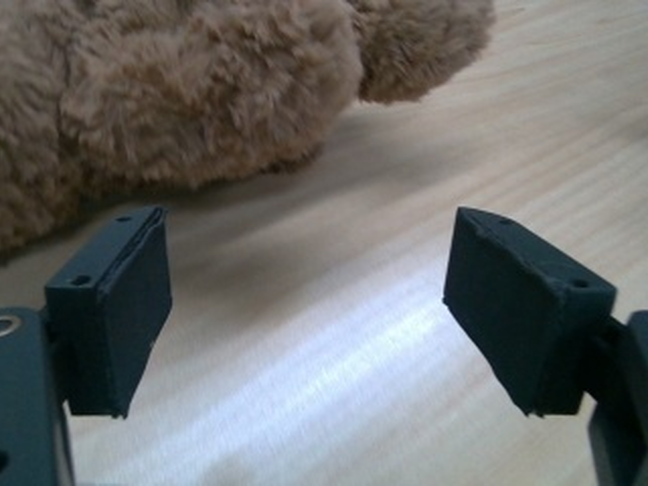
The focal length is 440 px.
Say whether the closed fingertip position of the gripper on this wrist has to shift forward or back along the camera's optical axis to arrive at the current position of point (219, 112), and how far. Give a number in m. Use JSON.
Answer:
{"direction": "forward", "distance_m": 0.033}

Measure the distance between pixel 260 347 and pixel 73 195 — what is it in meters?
0.100

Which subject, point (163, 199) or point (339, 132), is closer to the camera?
point (163, 199)

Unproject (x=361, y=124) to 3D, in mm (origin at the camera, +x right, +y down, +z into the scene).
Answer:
(23, -76, 286)

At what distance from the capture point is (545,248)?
0.289 ft

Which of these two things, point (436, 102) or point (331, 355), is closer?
point (331, 355)

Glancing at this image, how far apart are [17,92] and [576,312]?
0.162 meters

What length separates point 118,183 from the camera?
183 millimetres

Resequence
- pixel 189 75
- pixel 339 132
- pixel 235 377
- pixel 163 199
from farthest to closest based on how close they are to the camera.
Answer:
pixel 339 132
pixel 163 199
pixel 235 377
pixel 189 75

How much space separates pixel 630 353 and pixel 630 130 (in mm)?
298

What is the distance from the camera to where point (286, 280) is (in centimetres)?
20.2

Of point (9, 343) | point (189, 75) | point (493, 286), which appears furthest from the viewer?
point (189, 75)

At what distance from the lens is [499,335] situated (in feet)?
0.301

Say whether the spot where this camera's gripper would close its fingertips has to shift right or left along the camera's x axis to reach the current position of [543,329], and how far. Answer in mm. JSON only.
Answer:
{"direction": "right", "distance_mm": 43}

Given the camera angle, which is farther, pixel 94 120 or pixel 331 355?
pixel 331 355

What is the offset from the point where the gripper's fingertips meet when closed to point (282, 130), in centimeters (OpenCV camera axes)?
(-0.8, -3.3, 3.9)

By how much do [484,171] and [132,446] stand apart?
9.03 inches

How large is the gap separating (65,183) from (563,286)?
16.8 cm

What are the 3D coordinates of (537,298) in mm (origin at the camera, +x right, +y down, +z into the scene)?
(37, 10, 80)

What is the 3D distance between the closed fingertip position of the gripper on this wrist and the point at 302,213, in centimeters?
12.3

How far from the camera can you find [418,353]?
184mm

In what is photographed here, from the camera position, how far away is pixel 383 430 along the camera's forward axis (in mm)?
163

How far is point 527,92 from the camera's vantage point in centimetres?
32.9

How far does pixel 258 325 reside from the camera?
18.5 centimetres

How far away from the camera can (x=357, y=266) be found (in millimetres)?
211

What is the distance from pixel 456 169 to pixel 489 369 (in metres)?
0.125

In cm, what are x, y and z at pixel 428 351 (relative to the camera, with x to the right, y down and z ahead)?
(4.2, 4.5, 18.5)
